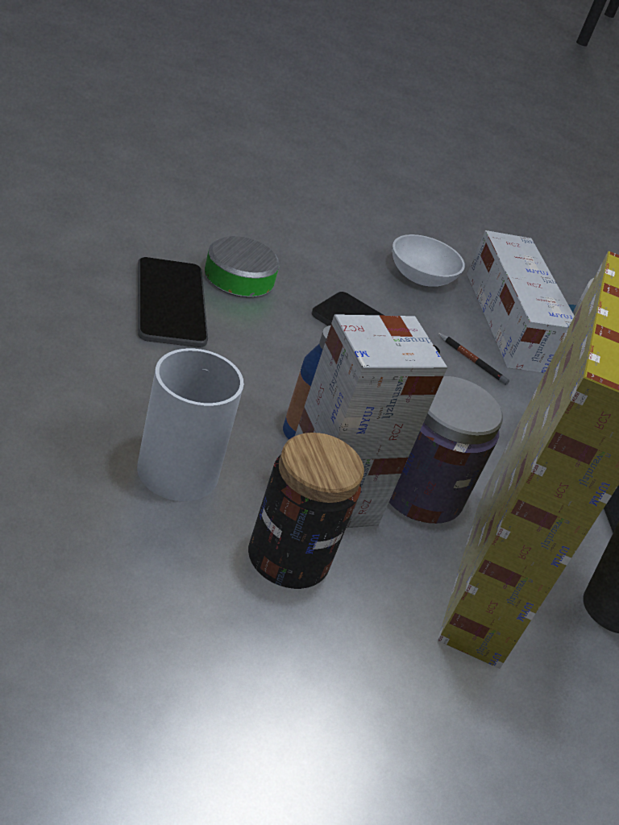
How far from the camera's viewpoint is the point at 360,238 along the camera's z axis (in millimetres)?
1291

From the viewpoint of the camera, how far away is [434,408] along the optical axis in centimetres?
83.8

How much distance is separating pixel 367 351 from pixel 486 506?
0.21 metres

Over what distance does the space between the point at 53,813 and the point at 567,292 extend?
0.98 metres

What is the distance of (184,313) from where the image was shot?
1.04 m

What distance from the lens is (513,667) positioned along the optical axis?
31.29 inches

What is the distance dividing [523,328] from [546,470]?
0.47 meters

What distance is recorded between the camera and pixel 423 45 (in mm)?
2000

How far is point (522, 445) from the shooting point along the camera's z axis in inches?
30.86

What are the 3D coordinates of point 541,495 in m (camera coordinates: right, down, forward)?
(0.165, 0.060, 0.679)

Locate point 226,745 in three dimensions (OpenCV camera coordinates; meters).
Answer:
(-0.059, 0.237, 0.675)

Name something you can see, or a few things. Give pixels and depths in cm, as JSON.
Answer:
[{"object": "can", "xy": [241, 267], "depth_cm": 109.5}, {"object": "box", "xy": [519, 300], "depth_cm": 112.7}]

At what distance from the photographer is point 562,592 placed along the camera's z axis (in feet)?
2.88

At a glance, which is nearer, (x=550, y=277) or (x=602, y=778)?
(x=602, y=778)

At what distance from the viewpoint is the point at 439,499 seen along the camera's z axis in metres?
0.87

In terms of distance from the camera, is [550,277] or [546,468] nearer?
[546,468]

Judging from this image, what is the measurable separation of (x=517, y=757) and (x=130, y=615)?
317 millimetres

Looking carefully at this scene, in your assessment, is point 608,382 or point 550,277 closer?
point 608,382
